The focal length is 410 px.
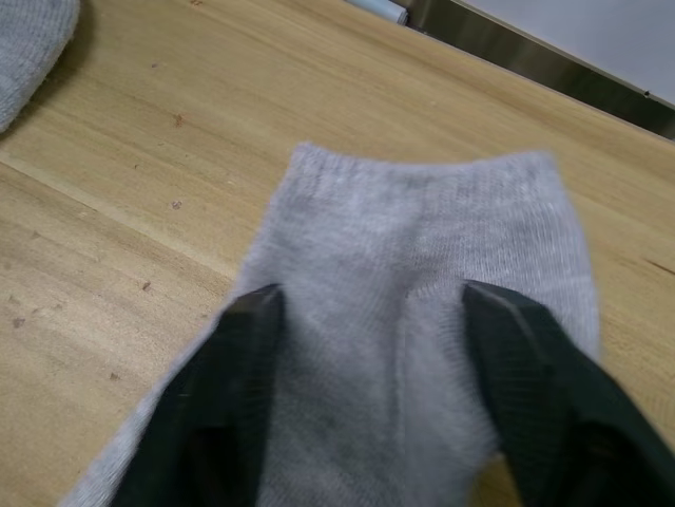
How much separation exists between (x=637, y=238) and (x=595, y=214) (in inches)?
0.58

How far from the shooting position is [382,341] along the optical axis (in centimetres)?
10.1

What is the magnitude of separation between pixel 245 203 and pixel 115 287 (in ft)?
0.14

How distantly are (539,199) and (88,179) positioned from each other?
0.450ft

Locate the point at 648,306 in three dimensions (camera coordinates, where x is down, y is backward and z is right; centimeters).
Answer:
(1.5, -12.1, 9.2)

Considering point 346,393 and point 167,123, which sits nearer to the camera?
point 346,393

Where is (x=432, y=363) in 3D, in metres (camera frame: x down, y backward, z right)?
(0.025, -0.097, 0.023)

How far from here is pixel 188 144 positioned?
13.4cm

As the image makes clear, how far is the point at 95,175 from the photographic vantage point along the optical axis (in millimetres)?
128

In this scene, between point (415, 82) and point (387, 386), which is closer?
point (387, 386)

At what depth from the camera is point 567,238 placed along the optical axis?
11.8cm

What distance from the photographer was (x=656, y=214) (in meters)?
0.13

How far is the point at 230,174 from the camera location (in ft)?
0.43

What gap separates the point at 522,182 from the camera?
12.7cm

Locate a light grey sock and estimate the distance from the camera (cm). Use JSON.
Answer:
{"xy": [422, 265], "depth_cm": 11.2}

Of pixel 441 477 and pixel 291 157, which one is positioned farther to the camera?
pixel 291 157

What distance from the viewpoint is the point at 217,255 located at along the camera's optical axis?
4.70 inches

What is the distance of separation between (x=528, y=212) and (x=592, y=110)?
60 mm
